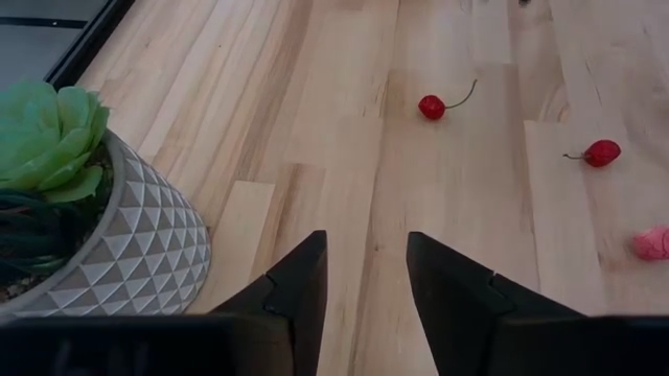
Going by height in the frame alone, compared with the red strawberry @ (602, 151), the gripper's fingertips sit lower.
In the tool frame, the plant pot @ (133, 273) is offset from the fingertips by 0.13 m left, 0.06 m down and 0.08 m forward.
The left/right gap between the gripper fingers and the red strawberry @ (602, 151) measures 0.22 m right.
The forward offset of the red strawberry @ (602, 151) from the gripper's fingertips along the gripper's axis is 0.19 m.
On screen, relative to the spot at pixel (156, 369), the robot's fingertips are higher.
